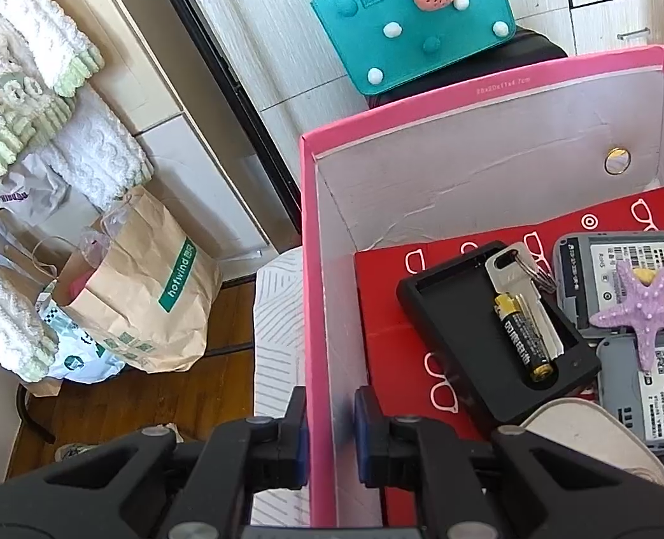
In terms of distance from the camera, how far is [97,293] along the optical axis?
0.846m

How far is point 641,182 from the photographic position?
248mm

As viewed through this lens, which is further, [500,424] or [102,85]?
[102,85]

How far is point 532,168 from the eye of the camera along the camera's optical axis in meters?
0.243

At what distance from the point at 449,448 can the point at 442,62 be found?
74.5 cm

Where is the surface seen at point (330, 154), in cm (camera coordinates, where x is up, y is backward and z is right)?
(5.7, -23.4, -0.1)

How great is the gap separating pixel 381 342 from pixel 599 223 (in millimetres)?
142

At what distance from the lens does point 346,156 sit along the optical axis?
0.236m

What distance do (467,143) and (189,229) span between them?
1.108 m

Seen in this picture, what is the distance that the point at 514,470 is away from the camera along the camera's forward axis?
0.076 m

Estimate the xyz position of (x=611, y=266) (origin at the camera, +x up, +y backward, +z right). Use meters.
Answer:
(0.003, -0.214, 0.143)

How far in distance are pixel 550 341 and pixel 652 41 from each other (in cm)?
112.8

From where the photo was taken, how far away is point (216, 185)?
3.806 ft

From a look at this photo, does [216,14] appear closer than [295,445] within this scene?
No

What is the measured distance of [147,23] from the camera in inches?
34.86

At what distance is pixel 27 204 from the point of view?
104.2cm

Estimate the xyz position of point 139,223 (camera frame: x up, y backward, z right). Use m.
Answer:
(0.099, -0.944, -0.406)

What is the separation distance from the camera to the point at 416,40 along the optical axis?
2.220 feet

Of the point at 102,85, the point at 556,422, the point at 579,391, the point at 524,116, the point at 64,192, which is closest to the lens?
the point at 556,422

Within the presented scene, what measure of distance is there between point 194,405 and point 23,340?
514mm

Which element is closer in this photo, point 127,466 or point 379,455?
point 127,466

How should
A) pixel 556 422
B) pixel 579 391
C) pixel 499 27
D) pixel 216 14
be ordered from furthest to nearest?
pixel 216 14 > pixel 499 27 > pixel 579 391 > pixel 556 422

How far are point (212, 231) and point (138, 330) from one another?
418 millimetres
